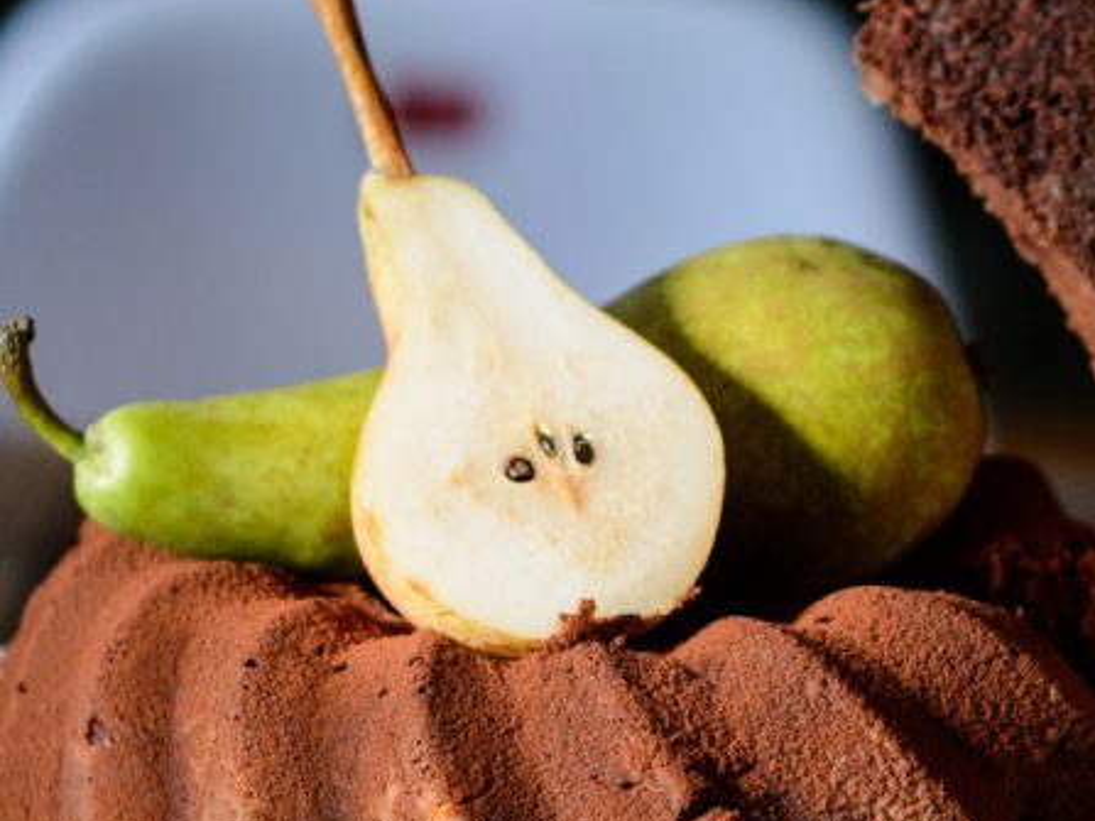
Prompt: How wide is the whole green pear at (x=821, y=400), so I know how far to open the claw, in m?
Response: 0.057 metres

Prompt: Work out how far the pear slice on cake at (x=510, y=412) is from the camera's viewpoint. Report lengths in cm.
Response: 76.2 centimetres

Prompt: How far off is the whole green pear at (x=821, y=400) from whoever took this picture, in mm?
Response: 785 millimetres

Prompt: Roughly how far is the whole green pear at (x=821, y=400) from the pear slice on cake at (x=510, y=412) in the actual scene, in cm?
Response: 5.4 centimetres

